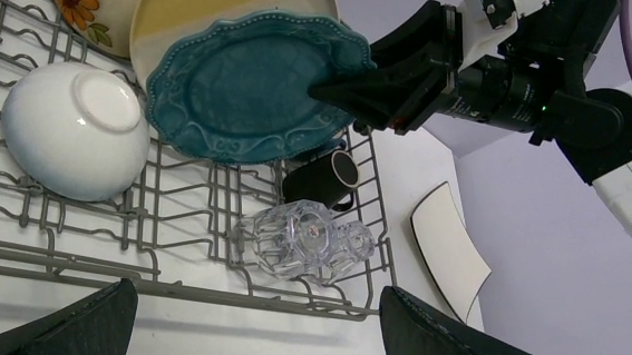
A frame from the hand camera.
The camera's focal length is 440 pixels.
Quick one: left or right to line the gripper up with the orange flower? left
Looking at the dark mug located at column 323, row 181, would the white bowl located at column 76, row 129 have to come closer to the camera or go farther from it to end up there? farther
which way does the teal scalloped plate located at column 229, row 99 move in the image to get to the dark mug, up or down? down
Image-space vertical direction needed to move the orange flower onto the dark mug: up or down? down
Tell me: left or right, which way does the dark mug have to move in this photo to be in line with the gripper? left
